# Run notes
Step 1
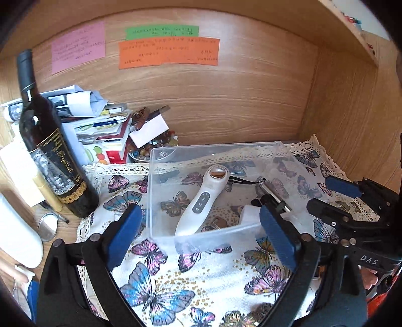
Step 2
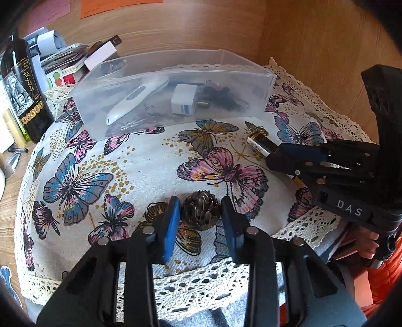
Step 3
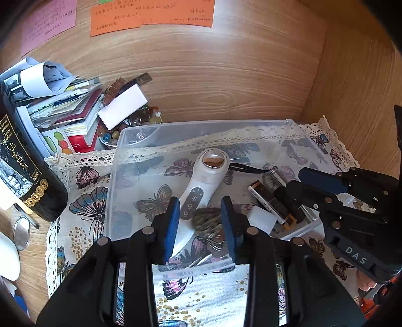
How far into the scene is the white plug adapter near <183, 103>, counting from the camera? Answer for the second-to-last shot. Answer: The distance between the lens and the white plug adapter near <183, 103> is 6.8 inches.
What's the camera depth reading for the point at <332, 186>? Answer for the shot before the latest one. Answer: Seen from the camera, the point at <332, 186> lies at a depth of 2.9 inches.
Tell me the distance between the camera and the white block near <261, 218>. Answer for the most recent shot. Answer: The distance between the lens and the white block near <261, 218> is 5.6 inches.
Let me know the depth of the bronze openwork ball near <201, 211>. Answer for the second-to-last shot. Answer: From the lens, the bronze openwork ball near <201, 211> is about 4.3 inches away.
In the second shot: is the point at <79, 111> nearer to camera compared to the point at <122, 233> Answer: nope
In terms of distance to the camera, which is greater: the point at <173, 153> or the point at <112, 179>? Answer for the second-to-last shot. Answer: Of the point at <173, 153> and the point at <112, 179>, the one farther from the camera is the point at <173, 153>.
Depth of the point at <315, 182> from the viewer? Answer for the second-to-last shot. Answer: Seen from the camera, the point at <315, 182> lies at a depth of 3.4 inches.
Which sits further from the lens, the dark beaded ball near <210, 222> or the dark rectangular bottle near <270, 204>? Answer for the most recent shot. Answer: Of the dark rectangular bottle near <270, 204> and the dark beaded ball near <210, 222>, the one with the larger depth is the dark rectangular bottle.
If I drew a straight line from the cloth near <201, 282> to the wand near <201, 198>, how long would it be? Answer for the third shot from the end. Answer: The straight-line distance between the cloth near <201, 282> and the wand near <201, 198> is 5.1 inches.
